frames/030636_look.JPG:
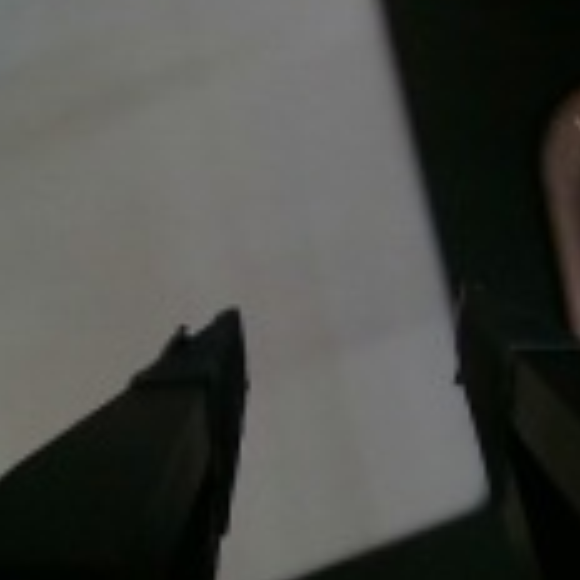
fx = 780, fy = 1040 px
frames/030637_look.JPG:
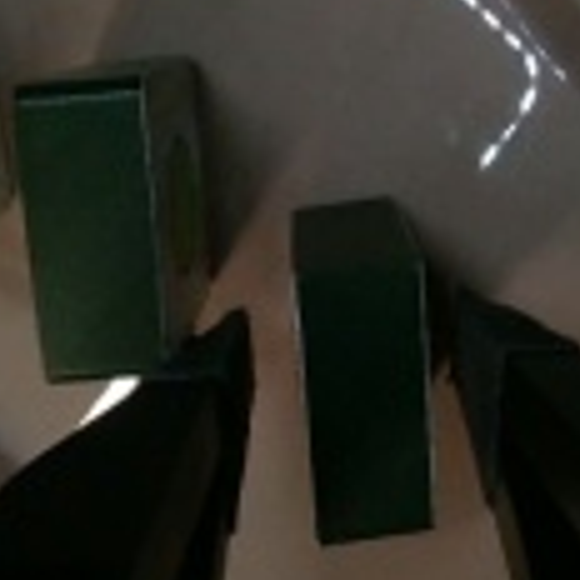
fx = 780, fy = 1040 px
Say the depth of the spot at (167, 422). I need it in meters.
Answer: Approximately 0.102 m.
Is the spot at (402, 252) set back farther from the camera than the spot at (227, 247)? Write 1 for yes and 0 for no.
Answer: 0
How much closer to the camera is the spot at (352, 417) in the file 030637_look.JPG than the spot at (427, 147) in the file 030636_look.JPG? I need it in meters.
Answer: 0.118 m.
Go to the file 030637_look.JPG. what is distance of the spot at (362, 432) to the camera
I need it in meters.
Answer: Approximately 0.127 m.
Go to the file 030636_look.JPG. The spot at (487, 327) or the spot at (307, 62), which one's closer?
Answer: The spot at (487, 327).
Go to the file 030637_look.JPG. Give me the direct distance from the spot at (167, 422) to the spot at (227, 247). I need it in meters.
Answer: Approximately 0.060 m.
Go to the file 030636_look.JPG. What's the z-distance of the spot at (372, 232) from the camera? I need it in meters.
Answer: Approximately 0.247 m.
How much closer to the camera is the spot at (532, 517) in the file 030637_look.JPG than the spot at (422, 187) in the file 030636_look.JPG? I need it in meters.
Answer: 0.128 m.
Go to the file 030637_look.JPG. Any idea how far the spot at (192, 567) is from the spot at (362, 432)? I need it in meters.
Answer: Approximately 0.032 m.
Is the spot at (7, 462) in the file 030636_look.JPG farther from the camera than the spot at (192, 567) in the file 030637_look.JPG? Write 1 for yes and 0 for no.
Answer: 1
